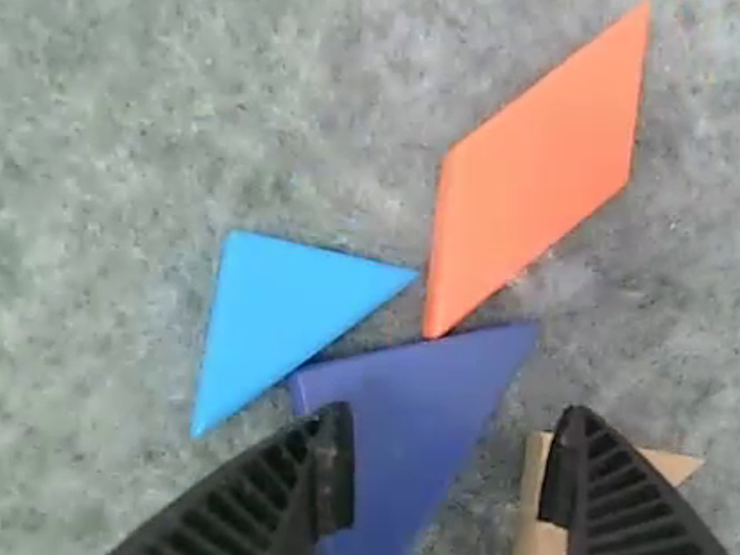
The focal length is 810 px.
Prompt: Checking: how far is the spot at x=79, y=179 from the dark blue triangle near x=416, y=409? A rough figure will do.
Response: 0.07 metres

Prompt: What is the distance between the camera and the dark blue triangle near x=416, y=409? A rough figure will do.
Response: 0.14 metres

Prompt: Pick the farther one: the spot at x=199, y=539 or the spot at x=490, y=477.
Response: the spot at x=490, y=477

